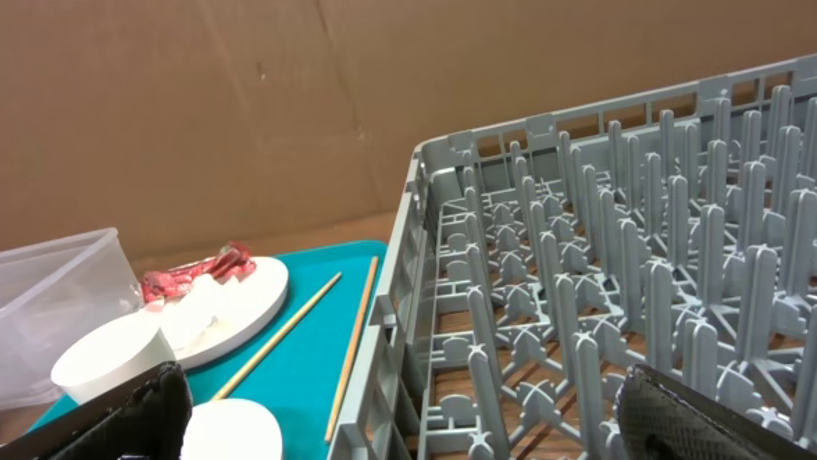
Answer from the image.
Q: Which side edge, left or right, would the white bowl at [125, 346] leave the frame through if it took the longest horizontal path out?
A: right
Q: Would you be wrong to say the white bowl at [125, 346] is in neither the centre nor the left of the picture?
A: yes
